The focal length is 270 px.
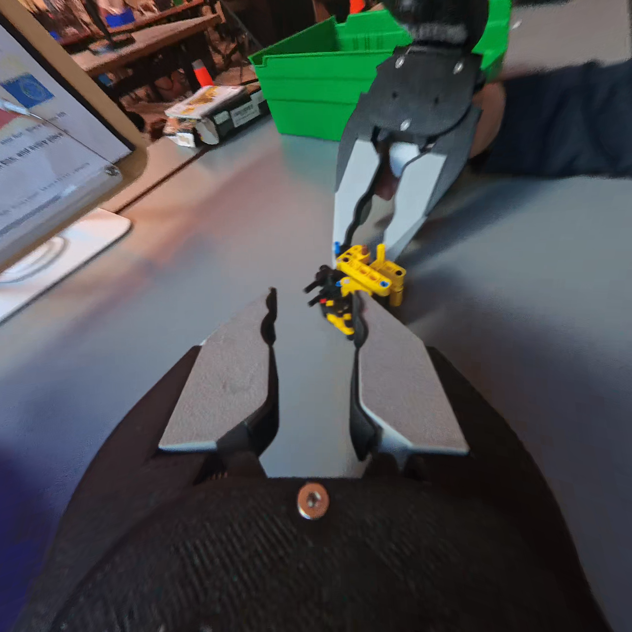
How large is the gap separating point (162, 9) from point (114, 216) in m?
5.09

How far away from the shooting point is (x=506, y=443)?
64mm

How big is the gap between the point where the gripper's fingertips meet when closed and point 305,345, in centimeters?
6.6

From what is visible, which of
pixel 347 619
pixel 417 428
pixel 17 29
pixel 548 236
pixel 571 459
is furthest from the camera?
pixel 17 29

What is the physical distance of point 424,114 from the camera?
0.602 feet

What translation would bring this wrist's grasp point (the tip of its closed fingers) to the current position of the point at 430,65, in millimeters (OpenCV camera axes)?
(77, -154, 26)

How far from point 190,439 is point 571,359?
218 mm

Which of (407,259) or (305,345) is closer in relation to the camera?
(305,345)

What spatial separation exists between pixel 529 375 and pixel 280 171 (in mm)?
373

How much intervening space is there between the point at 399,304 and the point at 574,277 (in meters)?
0.13

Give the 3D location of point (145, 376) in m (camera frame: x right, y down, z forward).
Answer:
(-0.137, 0.049, 0.214)

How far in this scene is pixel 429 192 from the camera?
192 millimetres

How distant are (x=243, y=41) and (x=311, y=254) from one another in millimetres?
5361

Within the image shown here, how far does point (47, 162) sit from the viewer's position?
26.0 cm

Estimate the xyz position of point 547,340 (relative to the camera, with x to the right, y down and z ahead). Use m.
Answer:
(0.155, 0.016, 0.177)

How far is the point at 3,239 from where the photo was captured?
0.742 feet

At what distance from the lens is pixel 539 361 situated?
0.17 metres

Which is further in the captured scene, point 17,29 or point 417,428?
point 17,29

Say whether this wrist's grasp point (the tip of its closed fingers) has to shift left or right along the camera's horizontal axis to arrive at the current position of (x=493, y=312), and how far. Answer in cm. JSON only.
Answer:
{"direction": "right", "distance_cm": 13.1}

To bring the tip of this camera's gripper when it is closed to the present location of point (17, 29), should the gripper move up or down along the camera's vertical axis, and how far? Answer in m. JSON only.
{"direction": "up", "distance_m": 0.262}

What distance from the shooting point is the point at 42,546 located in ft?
0.51

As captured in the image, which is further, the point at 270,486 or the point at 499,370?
the point at 499,370

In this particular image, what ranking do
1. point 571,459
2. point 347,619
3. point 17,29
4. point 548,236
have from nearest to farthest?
1. point 347,619
2. point 571,459
3. point 548,236
4. point 17,29

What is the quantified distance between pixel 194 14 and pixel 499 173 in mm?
5484

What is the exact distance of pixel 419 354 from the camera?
90mm

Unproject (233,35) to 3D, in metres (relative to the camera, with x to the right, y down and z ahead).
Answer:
(-1.222, -4.160, 3.930)

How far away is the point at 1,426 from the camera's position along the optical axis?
0.683 feet
